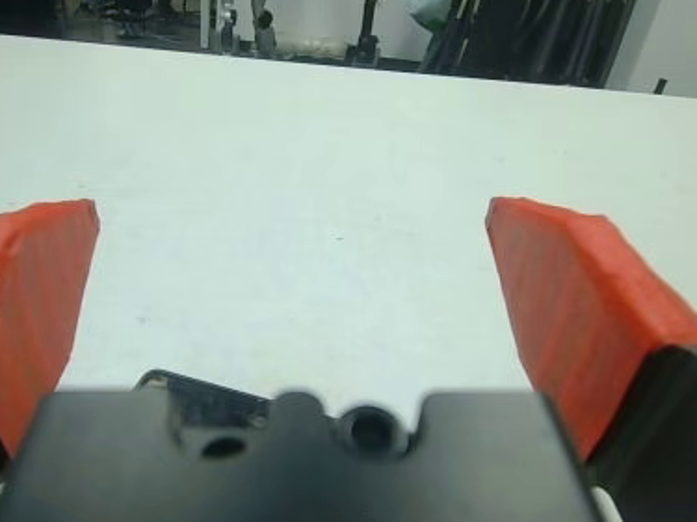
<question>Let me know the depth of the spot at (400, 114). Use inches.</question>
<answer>Roughly 19.8 inches from the viewpoint.</answer>
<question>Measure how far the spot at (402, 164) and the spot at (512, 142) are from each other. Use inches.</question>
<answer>Straight line: 4.7 inches.</answer>
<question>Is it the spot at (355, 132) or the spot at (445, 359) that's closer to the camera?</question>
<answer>The closer one is the spot at (445, 359).</answer>
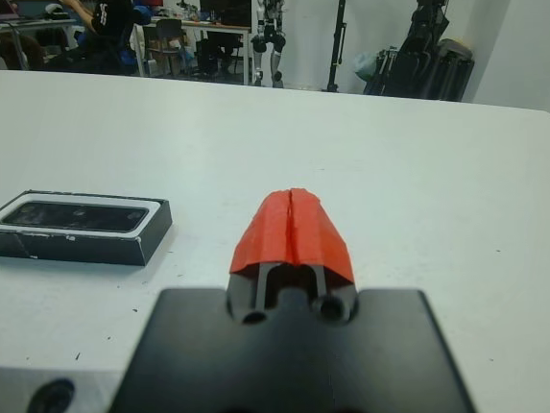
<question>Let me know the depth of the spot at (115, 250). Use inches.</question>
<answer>Roughly 6.9 inches from the viewpoint.</answer>
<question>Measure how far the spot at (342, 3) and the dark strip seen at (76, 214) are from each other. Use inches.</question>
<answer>Straight line: 117.2 inches.</answer>
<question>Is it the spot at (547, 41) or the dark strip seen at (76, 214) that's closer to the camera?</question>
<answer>The closer one is the dark strip seen at (76, 214).</answer>
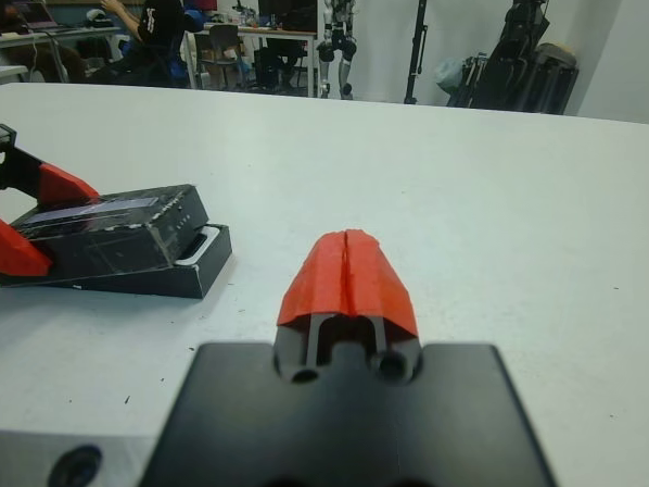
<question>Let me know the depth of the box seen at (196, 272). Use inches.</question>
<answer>Roughly 6.7 inches from the viewpoint.</answer>
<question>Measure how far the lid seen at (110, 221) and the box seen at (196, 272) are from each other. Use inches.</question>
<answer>Straight line: 1.9 inches.</answer>
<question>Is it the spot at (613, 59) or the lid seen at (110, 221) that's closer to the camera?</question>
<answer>The closer one is the lid seen at (110, 221).</answer>
